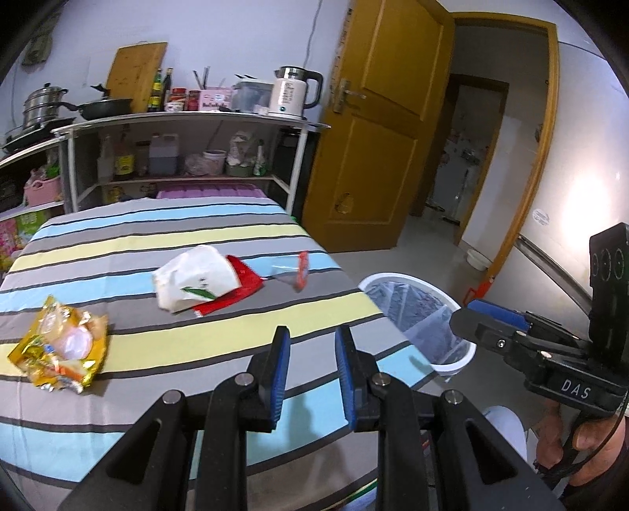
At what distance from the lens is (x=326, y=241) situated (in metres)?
1.410

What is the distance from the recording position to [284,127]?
1.222 metres

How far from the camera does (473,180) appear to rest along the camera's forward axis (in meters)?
2.893

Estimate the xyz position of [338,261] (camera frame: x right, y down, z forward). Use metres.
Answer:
(0.165, -0.049, 1.430)

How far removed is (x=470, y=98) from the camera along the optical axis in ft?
6.564

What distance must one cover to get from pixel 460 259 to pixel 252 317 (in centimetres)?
231.2

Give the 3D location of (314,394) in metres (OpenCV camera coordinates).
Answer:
(0.003, 0.107, 0.189)

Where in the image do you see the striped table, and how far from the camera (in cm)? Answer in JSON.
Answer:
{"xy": [118, 244], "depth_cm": 28.9}

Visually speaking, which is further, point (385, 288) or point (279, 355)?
point (385, 288)

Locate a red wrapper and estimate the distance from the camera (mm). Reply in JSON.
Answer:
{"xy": [240, 289], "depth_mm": 277}

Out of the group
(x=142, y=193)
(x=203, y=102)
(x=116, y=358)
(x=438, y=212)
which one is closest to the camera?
(x=116, y=358)

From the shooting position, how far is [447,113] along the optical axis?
2.135 m

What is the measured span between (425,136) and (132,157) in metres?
1.695

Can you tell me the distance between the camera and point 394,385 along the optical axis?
7.4cm

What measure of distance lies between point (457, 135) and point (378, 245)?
2397mm

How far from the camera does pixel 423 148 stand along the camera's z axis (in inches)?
51.78

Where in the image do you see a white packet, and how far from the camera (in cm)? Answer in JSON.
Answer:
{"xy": [197, 277], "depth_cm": 23.5}

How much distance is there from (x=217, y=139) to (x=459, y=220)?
344.0 centimetres

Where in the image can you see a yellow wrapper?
[61, 350]

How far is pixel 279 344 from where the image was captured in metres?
0.100

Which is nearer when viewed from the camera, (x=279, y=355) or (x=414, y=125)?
(x=279, y=355)
